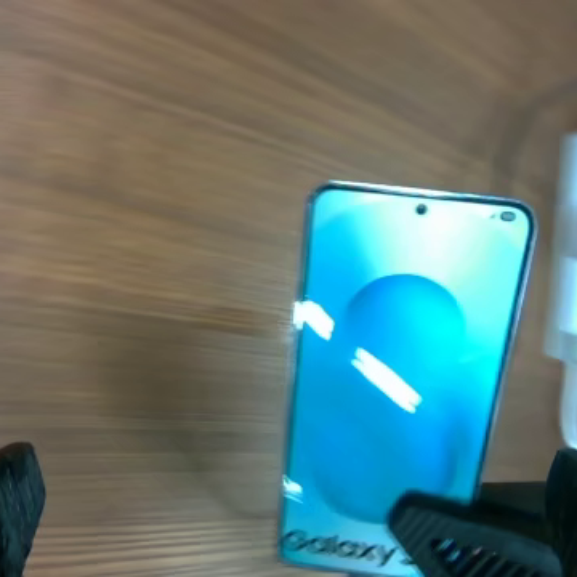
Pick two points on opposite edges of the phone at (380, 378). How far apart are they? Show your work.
Actual size ≈ 7.1 cm
Edge pixels: (292, 366), (499, 396)
Apparent size = √((499 - 292)² + (396 - 366)²) = 209 px
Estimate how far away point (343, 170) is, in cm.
32.2
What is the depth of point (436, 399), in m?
0.176
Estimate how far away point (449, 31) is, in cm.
34.4
